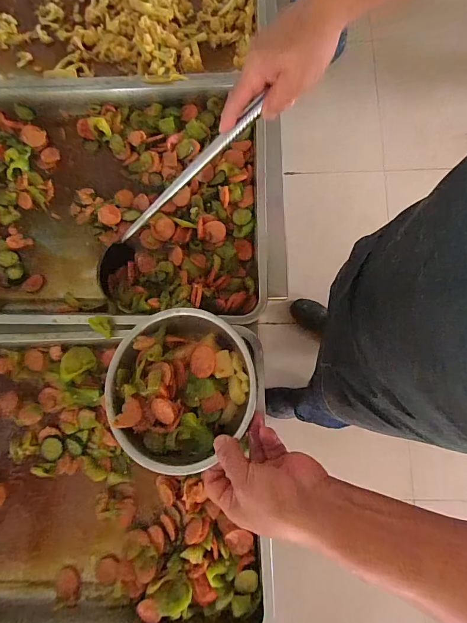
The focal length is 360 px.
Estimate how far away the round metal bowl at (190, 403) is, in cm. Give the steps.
Endpoints: (180, 308), (180, 477)
Physical span: about 19.9 cm
Apparent span = 477 - 308 = 169 px
Distance from the camera = focal length * physical span / apparent span = 360 * 19.9 / 169 = 42.4 cm
